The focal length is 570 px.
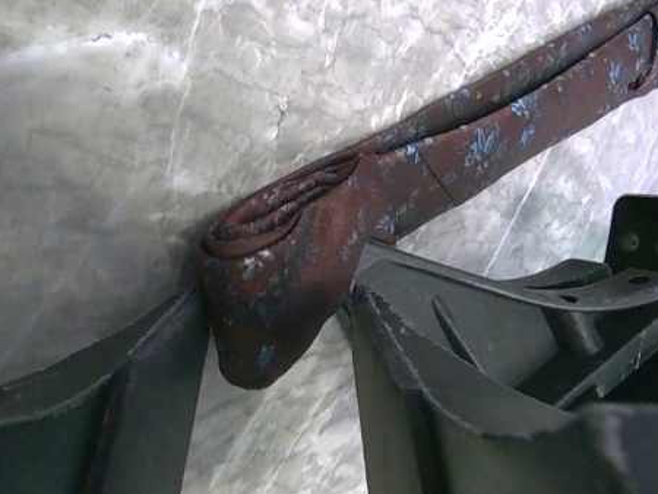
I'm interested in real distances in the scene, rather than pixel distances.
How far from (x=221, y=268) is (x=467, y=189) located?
0.122m

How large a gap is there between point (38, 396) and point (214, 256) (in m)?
0.062

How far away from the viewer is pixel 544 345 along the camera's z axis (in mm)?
196

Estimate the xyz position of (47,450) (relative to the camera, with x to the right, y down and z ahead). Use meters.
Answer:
(-0.029, 0.021, 0.058)

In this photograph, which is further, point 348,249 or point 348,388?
point 348,388

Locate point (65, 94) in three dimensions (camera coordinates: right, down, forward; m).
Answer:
(-0.053, -0.030, 0.110)

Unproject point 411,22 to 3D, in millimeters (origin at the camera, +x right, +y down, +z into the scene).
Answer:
(28, -75, 190)

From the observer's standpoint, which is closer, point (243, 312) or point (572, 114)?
point (243, 312)

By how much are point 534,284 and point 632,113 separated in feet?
0.908

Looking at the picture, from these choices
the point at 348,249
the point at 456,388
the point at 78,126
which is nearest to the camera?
the point at 456,388

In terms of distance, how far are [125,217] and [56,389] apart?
0.058 metres

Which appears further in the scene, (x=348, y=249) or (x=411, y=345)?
(x=348, y=249)

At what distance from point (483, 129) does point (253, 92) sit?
4.06 inches

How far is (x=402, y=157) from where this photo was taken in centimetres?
18.8

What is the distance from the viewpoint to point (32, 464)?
0.055m

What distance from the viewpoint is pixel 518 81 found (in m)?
0.244

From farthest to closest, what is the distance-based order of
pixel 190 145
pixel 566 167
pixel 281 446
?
pixel 566 167 > pixel 281 446 > pixel 190 145

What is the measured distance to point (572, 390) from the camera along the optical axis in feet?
0.599

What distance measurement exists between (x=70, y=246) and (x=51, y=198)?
0.012 m

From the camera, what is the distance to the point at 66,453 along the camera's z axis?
62 millimetres

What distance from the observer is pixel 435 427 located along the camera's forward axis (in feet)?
0.210

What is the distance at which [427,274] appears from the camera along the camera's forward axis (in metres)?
0.177

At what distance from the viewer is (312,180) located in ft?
0.514
